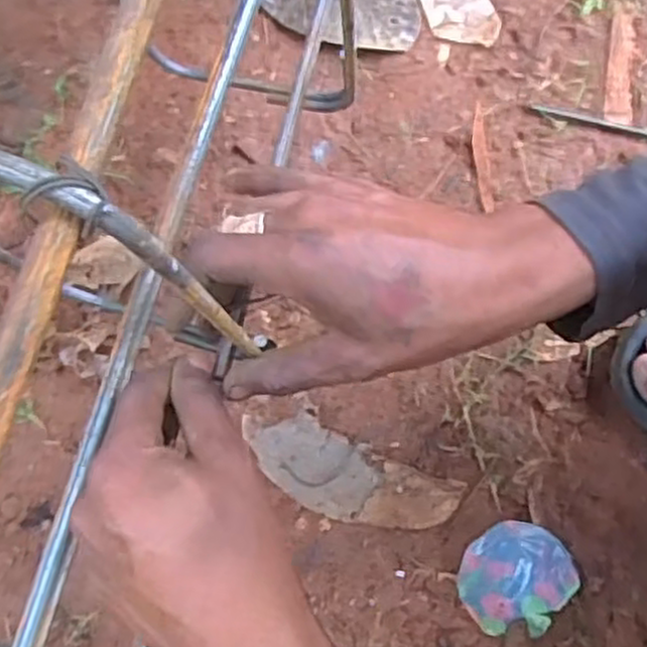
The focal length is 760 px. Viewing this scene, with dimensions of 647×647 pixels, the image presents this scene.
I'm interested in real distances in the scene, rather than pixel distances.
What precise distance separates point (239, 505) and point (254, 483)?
0.014 meters

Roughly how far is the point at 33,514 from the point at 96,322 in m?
0.142

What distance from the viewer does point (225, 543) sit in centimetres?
27.3

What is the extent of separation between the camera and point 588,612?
51.8cm

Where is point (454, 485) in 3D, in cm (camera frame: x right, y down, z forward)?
(9.2, 11.4, 54.0)

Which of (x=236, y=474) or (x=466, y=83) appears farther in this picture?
(x=466, y=83)

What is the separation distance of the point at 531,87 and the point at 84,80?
1.232 ft

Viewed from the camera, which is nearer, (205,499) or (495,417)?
(205,499)

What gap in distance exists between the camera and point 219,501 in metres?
0.281

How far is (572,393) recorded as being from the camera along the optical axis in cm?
56.7

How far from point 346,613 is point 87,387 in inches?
9.65

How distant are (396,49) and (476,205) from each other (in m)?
0.154

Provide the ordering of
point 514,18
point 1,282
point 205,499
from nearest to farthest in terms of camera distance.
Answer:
1. point 205,499
2. point 1,282
3. point 514,18

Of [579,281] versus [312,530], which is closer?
[579,281]

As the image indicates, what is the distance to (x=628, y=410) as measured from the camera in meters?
0.560

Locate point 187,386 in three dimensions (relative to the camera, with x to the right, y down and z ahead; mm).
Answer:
(-57, 27, 324)

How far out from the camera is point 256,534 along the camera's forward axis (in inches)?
10.94

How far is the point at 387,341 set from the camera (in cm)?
30.3

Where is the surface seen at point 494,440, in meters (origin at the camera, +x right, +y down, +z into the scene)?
(0.122, 0.084, 0.547)

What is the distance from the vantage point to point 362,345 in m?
0.306

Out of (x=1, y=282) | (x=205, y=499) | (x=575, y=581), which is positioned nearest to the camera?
(x=205, y=499)

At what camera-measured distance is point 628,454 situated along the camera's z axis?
552mm

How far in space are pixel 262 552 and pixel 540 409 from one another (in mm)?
339
